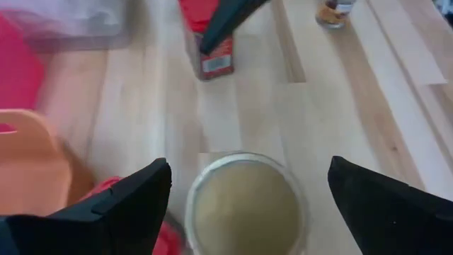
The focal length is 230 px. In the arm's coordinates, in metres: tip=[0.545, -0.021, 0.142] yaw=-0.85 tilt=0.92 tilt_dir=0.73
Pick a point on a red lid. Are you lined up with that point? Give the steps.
Red lid: at (197, 11)
Going straight down, the gripper lands at: (248, 175)
Offset right in the image ≈ -0.039 m
Offset up in the image ≈ 0.160 m
Image right, in the arm's axes = (cos(yaw), sin(yaw)) = (cos(-0.85), sin(-0.85)) = (0.660, -0.751)
Image up, in the arm's axes = (-sin(yaw), cos(yaw)) = (0.751, 0.660)
Move = offset right * image right + offset up * image up = -0.039 * (0.660, -0.751) + 0.160 * (0.751, 0.660) = (0.094, 0.135) m
Goal = tip + move = (0.545, -0.021) + (0.094, 0.135) = (0.639, 0.114) m
Distance to move = sqrt(0.094^2 + 0.135^2) = 0.165 m
Lined up (within 0.02 m)? 0.165 >= 0.02, so no
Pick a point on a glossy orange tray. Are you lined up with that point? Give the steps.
Glossy orange tray: at (46, 180)
Going straight down, the gripper lands at: (248, 175)
Offset right in the image ≈ -0.181 m
Offset up in the image ≈ 0.031 m, ignoring height (the point only appears below the landing spot because of the viewpoint)
Image right, in the arm's axes = (cos(yaw), sin(yaw)) = (cos(-0.85), sin(-0.85)) = (0.660, -0.751)
Image up, in the arm's axes = (-sin(yaw), cos(yaw)) = (0.751, 0.660)
Move = offset right * image right + offset up * image up = -0.181 * (0.660, -0.751) + 0.031 * (0.751, 0.660) = (-0.096, 0.156) m
Goal = tip + move = (0.545, -0.021) + (-0.096, 0.156) = (0.449, 0.135) m
Distance to move = sqrt((-0.096)^2 + 0.156^2) = 0.183 m
Lined up (within 0.02 m)? 0.183 >= 0.02, so no
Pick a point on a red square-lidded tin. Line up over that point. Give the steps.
Red square-lidded tin: at (213, 66)
Going straight down, the gripper lands at: (248, 175)
Offset right in the image ≈ -0.028 m
Offset up in the image ≈ 0.152 m
Image right, in the arm's axes = (cos(yaw), sin(yaw)) = (cos(-0.85), sin(-0.85)) = (0.660, -0.751)
Image up, in the arm's axes = (-sin(yaw), cos(yaw)) = (0.751, 0.660)
Move = offset right * image right + offset up * image up = -0.028 * (0.660, -0.751) + 0.152 * (0.751, 0.660) = (0.096, 0.121) m
Goal = tip + move = (0.545, -0.021) + (0.096, 0.121) = (0.641, 0.100) m
Distance to move = sqrt(0.096^2 + 0.121^2) = 0.154 m
Lined up before the move (within 0.02 m)? 0.154 >= 0.02, so no
